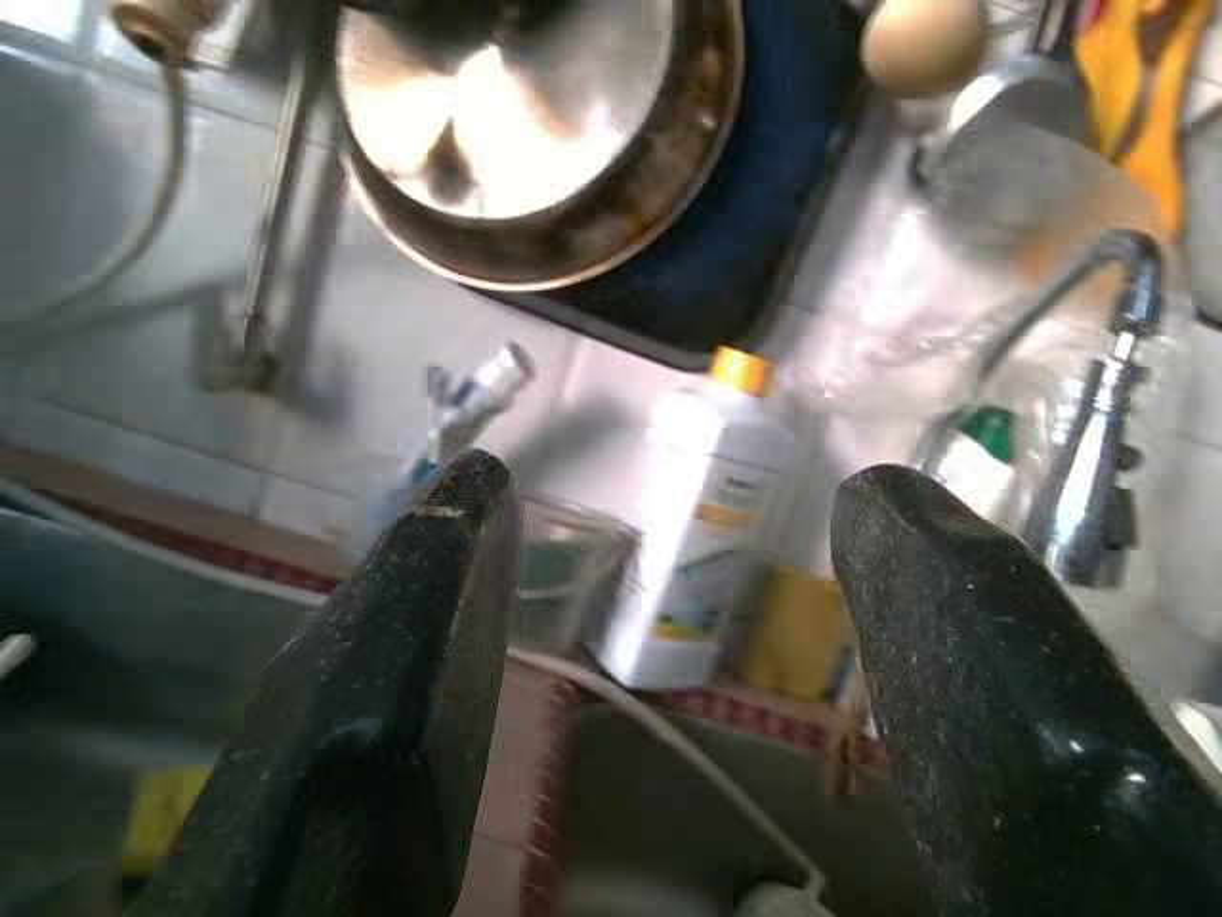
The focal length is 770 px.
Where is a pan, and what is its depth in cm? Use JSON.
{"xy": [537, 115], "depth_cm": 46.5}
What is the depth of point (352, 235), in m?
0.554
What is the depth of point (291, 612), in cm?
49.0
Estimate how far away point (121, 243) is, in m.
0.546
